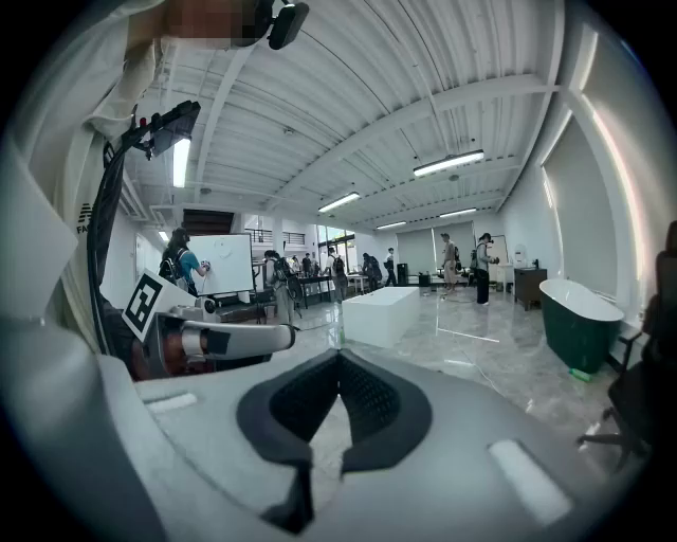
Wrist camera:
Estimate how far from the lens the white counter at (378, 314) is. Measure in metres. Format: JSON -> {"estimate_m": 1.91}
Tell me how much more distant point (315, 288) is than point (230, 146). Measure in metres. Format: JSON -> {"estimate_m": 3.09}
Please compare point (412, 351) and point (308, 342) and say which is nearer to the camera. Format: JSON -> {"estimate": "point (412, 351)"}
